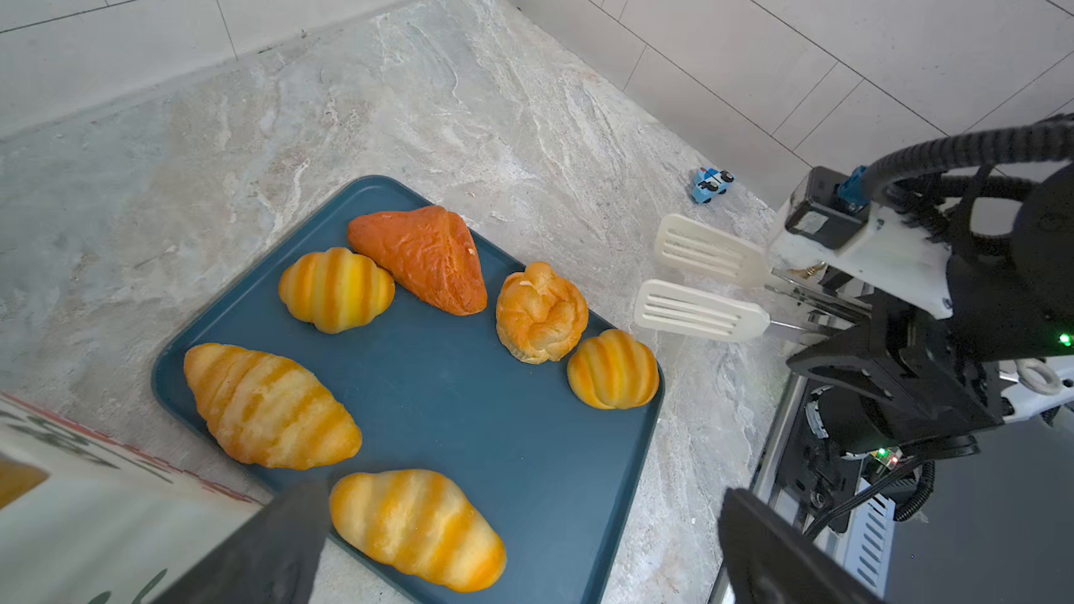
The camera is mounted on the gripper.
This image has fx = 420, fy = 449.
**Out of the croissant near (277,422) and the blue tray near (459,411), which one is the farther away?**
blue tray

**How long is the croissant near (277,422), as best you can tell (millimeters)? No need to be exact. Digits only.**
117

